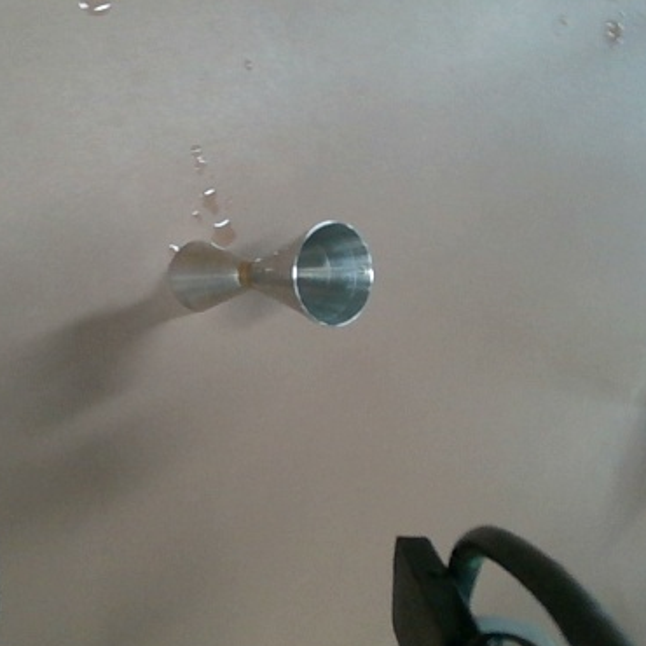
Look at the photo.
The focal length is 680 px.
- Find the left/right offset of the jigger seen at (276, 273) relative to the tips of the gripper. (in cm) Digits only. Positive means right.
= +2.9
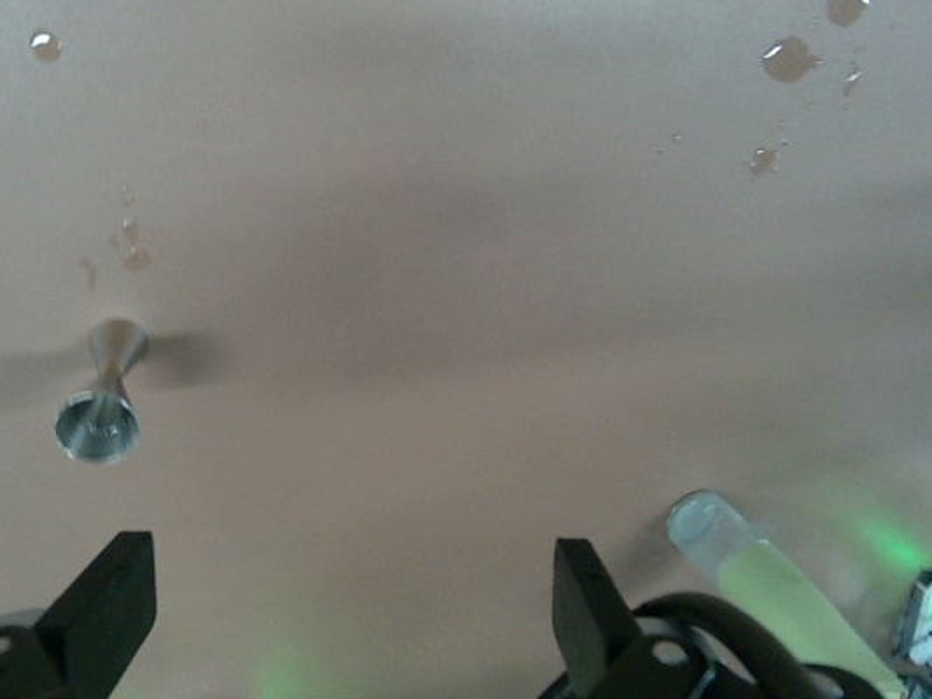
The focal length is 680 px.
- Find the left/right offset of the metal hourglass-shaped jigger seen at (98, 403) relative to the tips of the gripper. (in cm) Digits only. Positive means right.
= -16.6
